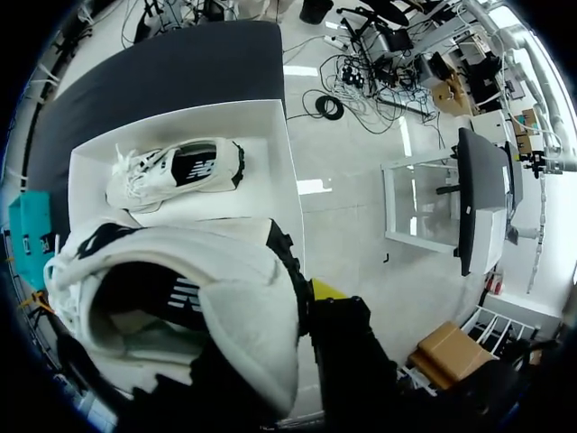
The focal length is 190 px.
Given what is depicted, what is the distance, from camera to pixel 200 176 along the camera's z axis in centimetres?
27.7

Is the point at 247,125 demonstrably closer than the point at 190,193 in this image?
Yes

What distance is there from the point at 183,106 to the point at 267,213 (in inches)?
11.39

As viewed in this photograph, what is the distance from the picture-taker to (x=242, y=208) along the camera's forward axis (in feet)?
1.113

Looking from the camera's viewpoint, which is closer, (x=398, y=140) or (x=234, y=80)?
(x=234, y=80)

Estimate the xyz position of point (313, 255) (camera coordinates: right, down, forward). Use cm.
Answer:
(11.7, 29.3, 119.7)

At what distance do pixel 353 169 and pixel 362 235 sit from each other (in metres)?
0.470

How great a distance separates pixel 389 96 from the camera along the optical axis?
1.179 meters

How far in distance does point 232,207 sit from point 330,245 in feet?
3.211

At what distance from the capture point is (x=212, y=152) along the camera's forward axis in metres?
0.288

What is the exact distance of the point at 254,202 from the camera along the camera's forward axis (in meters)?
0.344

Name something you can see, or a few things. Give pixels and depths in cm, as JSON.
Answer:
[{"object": "shoebox", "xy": [271, 180], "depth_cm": 34.4}]

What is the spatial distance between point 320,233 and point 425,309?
168.2 centimetres

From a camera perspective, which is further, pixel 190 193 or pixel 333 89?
pixel 333 89

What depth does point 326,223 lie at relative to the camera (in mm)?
1205

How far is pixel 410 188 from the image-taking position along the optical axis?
1.299 metres

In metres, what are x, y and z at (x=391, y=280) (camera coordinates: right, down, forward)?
(0.809, 0.585, 1.369)

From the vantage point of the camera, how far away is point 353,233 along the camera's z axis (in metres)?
1.255
